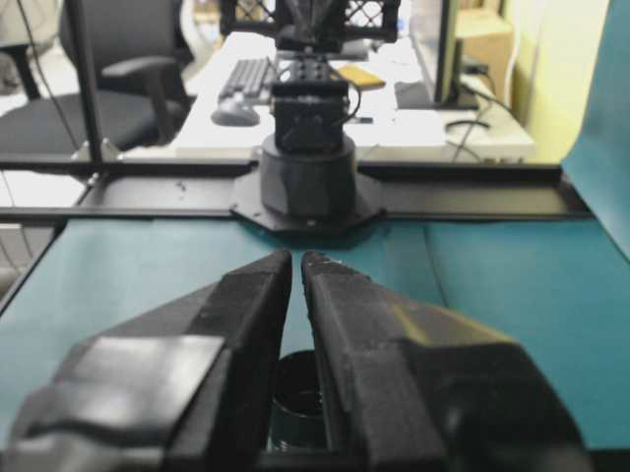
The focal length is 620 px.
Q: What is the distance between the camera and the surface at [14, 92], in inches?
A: Approx. 100.7 in
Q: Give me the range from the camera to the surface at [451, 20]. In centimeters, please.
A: Approx. 116.4 cm
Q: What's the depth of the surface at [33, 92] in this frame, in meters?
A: Approx. 1.989 m
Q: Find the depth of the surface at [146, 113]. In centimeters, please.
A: Approx. 178.4 cm
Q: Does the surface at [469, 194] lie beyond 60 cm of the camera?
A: Yes
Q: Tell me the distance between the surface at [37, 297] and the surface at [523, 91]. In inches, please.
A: Approx. 70.3 in
